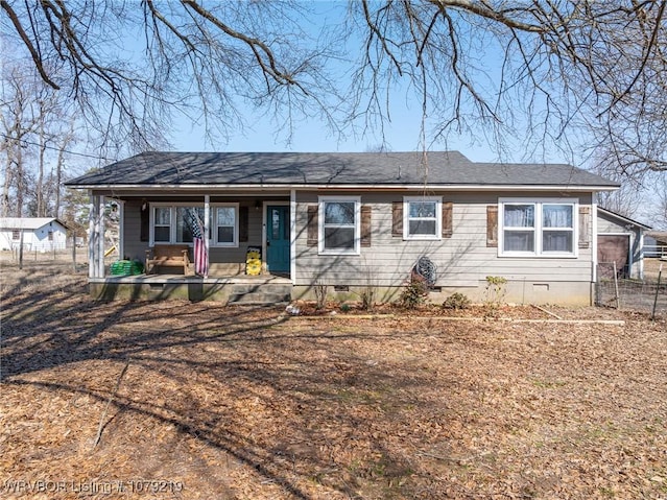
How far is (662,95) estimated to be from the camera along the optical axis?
367 cm

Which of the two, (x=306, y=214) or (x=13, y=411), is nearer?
(x=13, y=411)

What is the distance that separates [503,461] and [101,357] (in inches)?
208

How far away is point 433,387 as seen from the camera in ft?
16.0

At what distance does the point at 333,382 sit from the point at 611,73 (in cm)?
415

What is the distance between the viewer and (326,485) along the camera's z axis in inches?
114

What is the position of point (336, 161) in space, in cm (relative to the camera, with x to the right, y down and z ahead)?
(10, -277, 1301)

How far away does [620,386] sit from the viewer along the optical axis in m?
5.03

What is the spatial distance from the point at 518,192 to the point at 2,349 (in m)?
11.1

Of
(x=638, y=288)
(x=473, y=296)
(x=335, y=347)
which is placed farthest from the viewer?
(x=638, y=288)

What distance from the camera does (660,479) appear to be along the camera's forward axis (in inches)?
118

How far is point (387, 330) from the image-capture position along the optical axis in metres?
8.07

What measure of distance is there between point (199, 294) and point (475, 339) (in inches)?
274

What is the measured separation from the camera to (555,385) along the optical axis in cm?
505

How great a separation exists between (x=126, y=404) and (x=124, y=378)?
2.77ft

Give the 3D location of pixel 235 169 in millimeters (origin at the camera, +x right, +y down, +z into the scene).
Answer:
(-2814, -2306, 11949)

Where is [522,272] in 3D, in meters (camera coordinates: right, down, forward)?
(4.88, 0.59, 10.75)

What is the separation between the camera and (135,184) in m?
10.6

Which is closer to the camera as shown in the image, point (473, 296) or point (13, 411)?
point (13, 411)

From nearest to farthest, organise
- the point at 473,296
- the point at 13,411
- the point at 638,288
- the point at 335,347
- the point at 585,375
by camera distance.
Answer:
the point at 13,411 < the point at 585,375 < the point at 335,347 < the point at 473,296 < the point at 638,288

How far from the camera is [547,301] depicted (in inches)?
423

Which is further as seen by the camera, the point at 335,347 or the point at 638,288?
the point at 638,288

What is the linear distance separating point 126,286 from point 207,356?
622 cm
